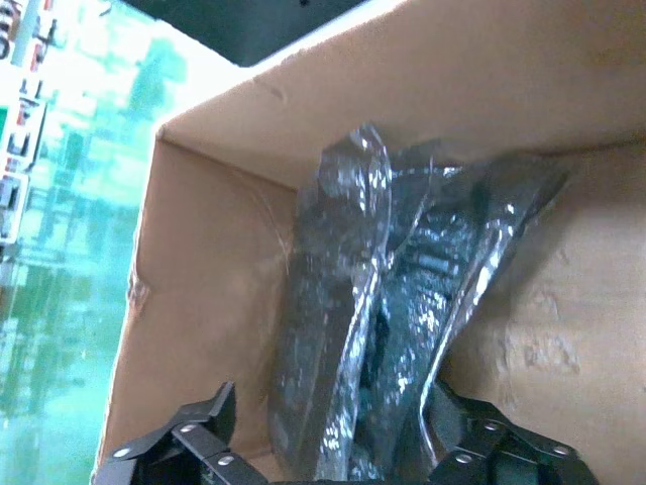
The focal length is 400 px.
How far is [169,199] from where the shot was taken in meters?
0.261

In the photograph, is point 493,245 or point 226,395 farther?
point 493,245

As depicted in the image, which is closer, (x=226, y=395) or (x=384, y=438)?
(x=226, y=395)

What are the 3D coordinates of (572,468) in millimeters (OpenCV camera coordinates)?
(68, 61, 106)

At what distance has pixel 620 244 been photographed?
203 millimetres

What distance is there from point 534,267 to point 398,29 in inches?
6.31

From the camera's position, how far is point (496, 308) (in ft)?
0.784

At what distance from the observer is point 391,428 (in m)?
0.201

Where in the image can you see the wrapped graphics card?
(343, 334)

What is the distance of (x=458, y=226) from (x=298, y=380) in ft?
0.489

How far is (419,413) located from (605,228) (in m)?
0.139

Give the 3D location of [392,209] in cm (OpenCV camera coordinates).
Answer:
(3.8, -1.7, 21.3)

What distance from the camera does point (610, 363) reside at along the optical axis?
19.7cm

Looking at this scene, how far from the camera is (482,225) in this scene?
0.205 metres

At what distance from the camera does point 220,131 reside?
0.804 feet

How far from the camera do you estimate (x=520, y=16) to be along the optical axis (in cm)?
12.4

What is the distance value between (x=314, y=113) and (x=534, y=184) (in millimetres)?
120

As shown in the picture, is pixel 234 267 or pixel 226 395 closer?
pixel 226 395
